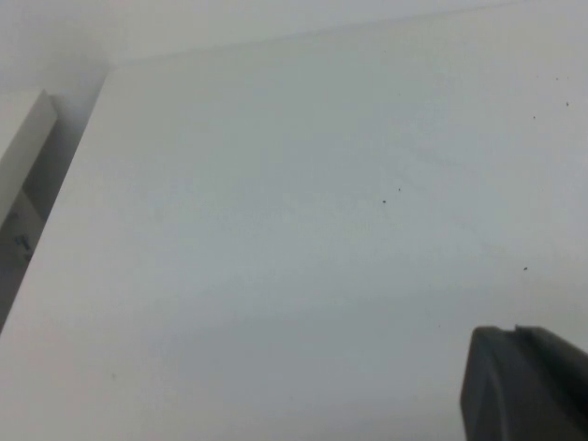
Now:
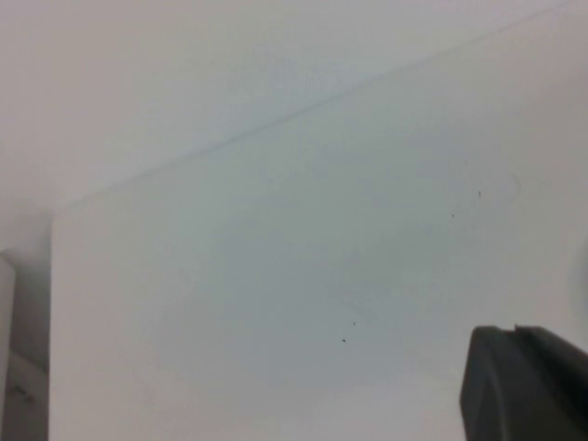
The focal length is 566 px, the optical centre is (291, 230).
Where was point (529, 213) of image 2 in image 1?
out of view
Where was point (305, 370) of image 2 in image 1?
[356, 210]
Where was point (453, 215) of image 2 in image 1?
[555, 115]
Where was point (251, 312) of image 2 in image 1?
[309, 158]
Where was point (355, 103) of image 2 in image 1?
[463, 23]
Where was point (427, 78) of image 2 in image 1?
[545, 15]
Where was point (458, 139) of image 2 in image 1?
[571, 60]
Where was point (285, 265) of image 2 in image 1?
[356, 129]
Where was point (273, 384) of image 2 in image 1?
[318, 216]
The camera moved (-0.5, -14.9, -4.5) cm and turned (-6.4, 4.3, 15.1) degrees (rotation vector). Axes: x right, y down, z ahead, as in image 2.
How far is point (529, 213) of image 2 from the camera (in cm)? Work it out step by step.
Same point in image 1: out of view, so can't triangulate
Depth by eye ~ 41.5 cm
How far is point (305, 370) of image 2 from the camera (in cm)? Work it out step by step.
Same point in image 1: (356, 210)
Lens distortion: small
With the camera's turn undone = (356, 210) rotated by (6.4, -4.3, -15.1) degrees = (298, 136)
Disparity in y = 136 - 370 = -234 px
Pixels from centre = 136 - 230 = -94 px
Depth = (focal length * move down - pixels from centre * move ahead) / disparity = (566 * (-14.9) - (-94) * (-4.5)) / (-234) = (-8433.4 - 423) / (-234) = -8856.4 / (-234) = 37.8 cm
